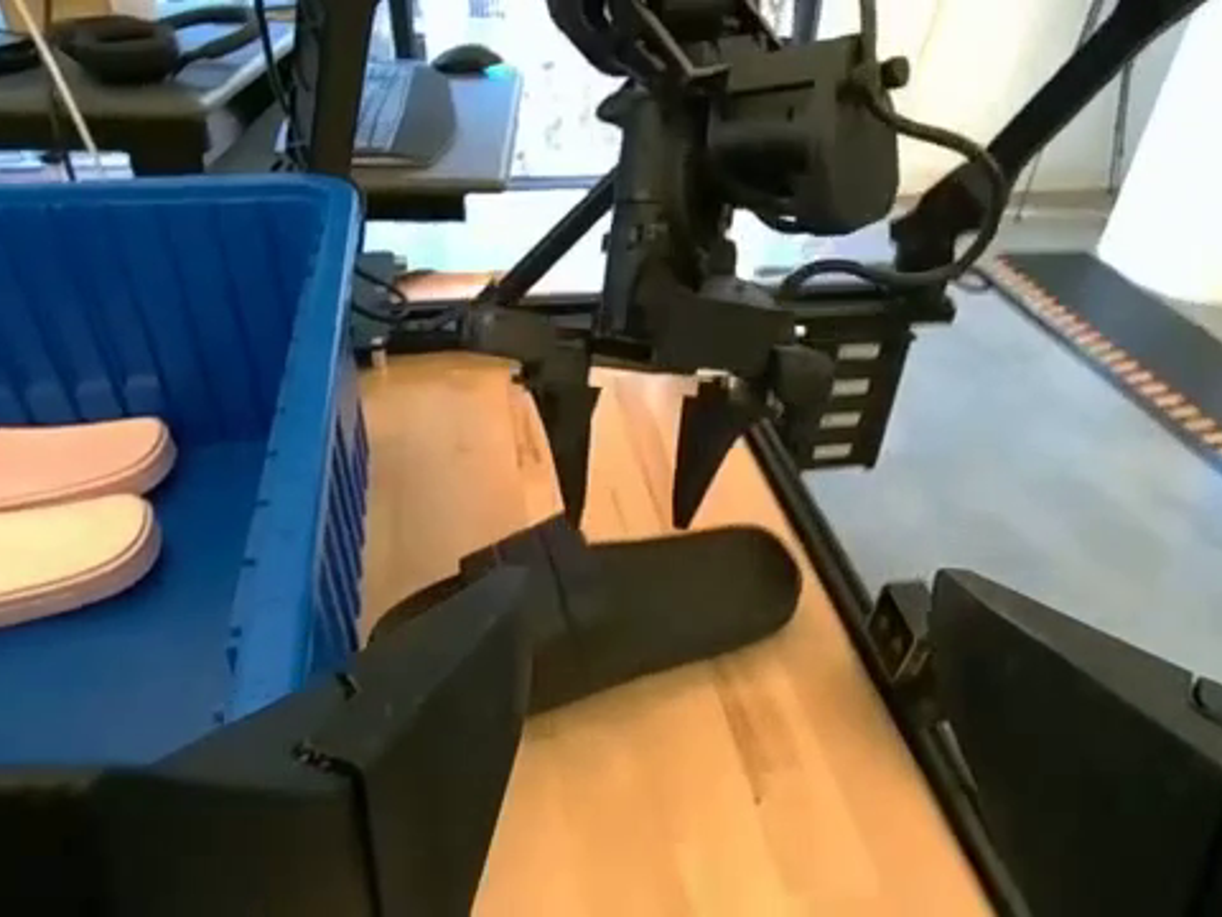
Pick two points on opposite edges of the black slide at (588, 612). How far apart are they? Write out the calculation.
Real size: about 10.6 cm
Edges: (557, 517), (612, 686)
Apparent size = sqrt((612 - 557)^2 + (686 - 517)^2) = 178 px
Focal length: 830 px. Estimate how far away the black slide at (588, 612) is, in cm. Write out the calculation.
Depth = focal length * real size / apparent size = 830 * 10.6 / 178 = 49.4 cm
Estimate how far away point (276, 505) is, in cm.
29.7
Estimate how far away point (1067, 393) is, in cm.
283.0
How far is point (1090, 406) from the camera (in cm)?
276.2
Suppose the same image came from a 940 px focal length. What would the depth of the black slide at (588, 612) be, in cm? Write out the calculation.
Depth = focal length * real size / apparent size = 940 * 10.6 / 178 = 56.0 cm
